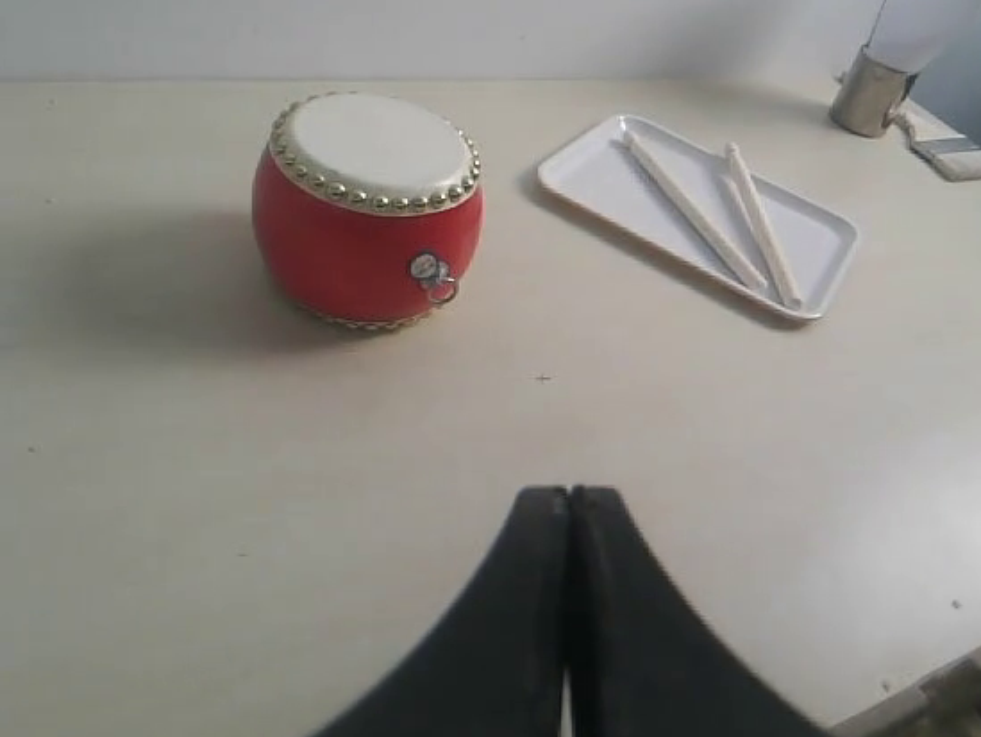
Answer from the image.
> Is the red drum narrow enough to fit between fingers with a 5.7 cm opening?
no
> Camera-relative depth: does the white tray at pixel (594, 172) move closer or farther to get to the red drum?
closer
> In terms of the image's left and right, which way does the red drum go to reach the white tray at pixel (594, 172)?
right
